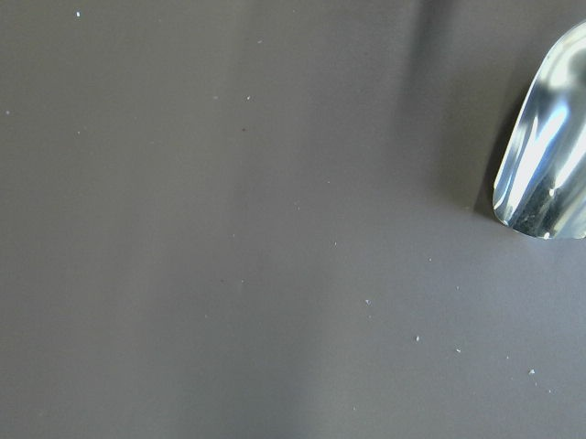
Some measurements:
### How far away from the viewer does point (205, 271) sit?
Approx. 30.4 cm

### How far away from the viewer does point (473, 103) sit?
Approx. 30.1 cm

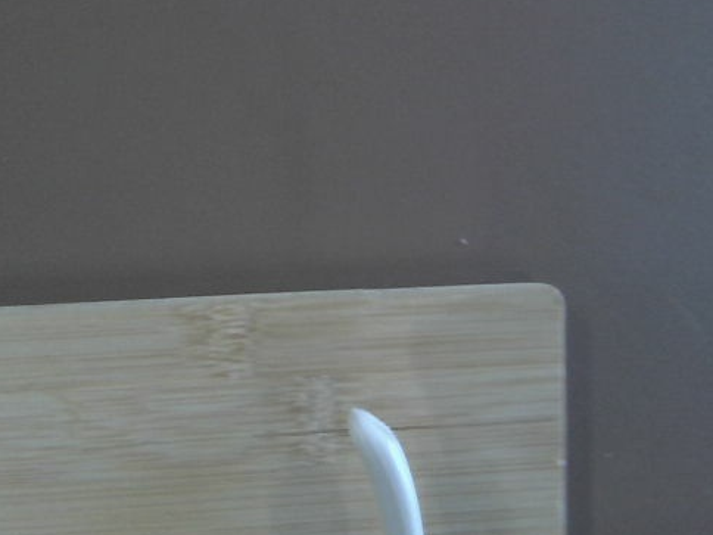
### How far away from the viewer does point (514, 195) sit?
Approx. 18.9 cm

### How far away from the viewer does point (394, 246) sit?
Approx. 18.8 cm

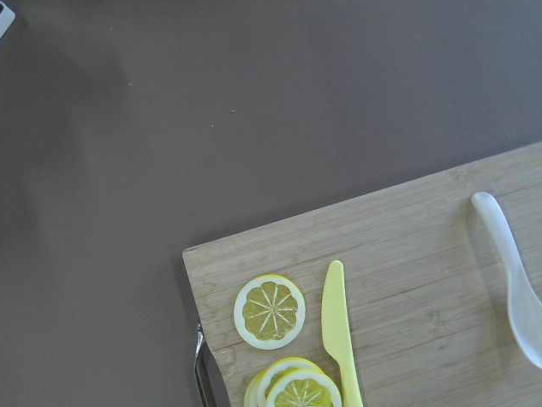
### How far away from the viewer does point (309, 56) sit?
Approx. 35.8 cm

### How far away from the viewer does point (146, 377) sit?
Approx. 33.2 cm

